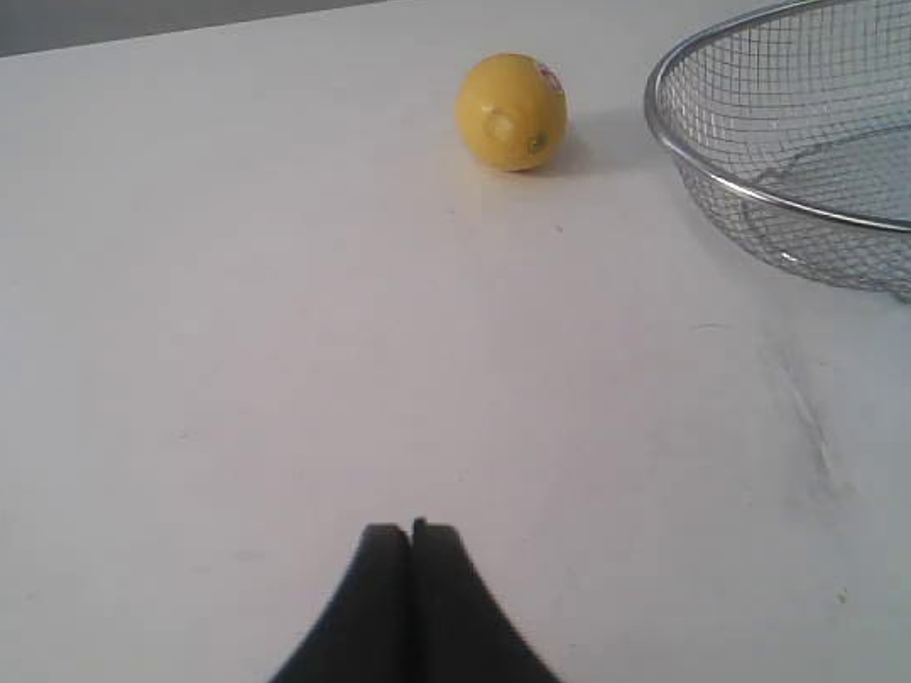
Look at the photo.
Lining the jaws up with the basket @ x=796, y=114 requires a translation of 194 millimetres to the right and 42 millimetres up.
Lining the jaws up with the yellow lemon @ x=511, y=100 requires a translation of 54 millimetres to the right and 49 millimetres up.
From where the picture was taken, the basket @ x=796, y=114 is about 412 millimetres away.
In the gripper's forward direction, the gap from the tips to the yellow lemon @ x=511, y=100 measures 331 millimetres.
